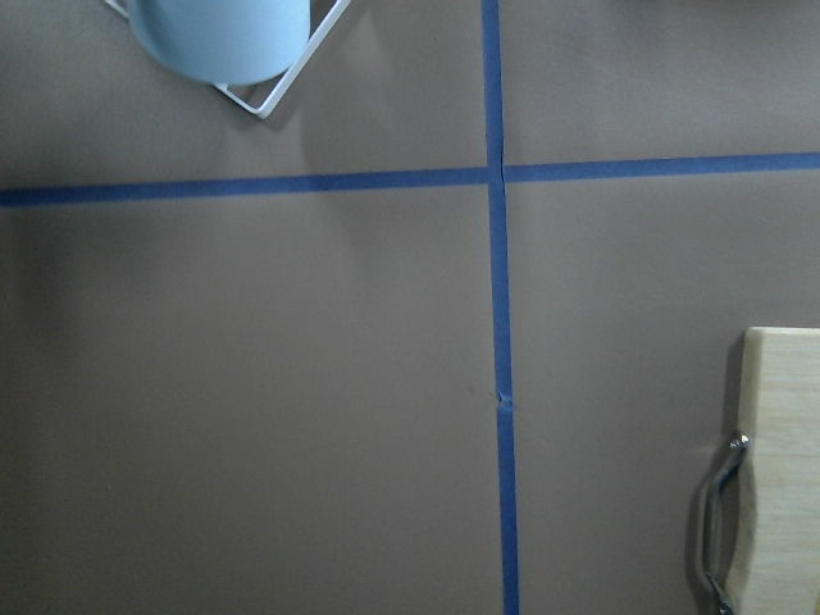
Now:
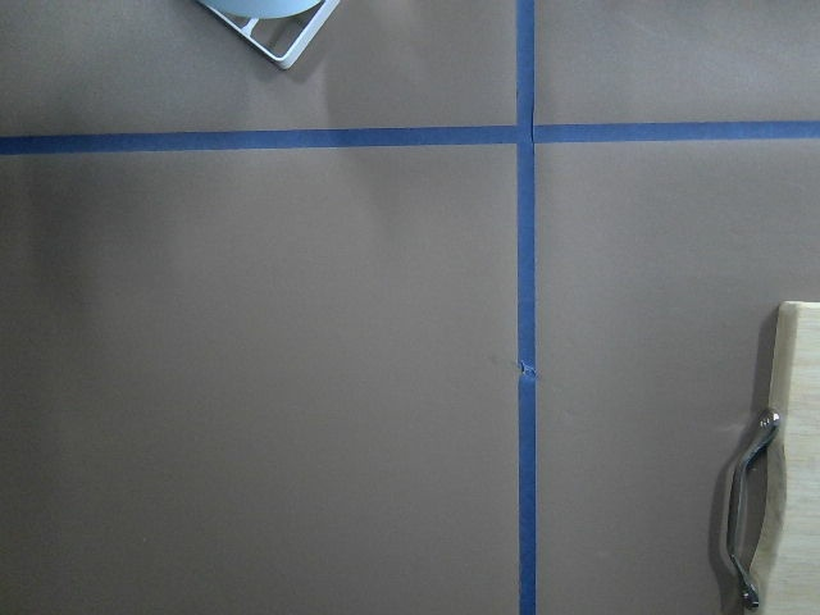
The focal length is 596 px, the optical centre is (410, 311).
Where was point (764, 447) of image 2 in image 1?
[734, 468]
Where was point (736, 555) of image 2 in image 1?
[711, 573]
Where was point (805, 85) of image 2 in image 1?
[762, 120]
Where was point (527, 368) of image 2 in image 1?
[504, 398]
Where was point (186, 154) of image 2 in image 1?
[168, 202]
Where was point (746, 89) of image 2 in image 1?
[706, 125]
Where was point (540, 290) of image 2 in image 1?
[514, 323]
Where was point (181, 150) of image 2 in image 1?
[163, 199]
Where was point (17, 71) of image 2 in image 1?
[1, 126]
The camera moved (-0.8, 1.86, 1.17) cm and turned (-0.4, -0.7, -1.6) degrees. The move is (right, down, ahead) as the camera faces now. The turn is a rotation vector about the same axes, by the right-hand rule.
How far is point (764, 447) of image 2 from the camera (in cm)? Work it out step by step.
Same point in image 1: (734, 468)
Lens distortion: small
Without the rotation = (734, 468) rotated by (0.4, 0.7, 1.6) degrees = (738, 474)
Shift in y = 474 - 447 = 27 px
Pixels from centre = 474 - 311 = 163 px
Depth = (focal length * move down - pixels from centre * move ahead) / shift = (596 * 1.86 - 163 * 1.17) / 27 = (1108.56 - 190.71) / 27 = 917.85 / 27 = 34.0 cm
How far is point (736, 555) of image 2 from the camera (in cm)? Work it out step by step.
Same point in image 1: (711, 573)
Lens distortion: small
Without the rotation = (711, 573) rotated by (0.4, 0.7, 1.6) degrees = (712, 578)
Shift in x = 712 - 736 = -24 px
Pixels from centre = 712 - 410 = 302 px
Depth = (focal length * move right - pixels from centre * move ahead) / shift = (596 * (-0.8) - 302 * 1.17) / (-24) = (-476.8 - 353.34) / (-24) = -830.14 / (-24) = 34.6 cm
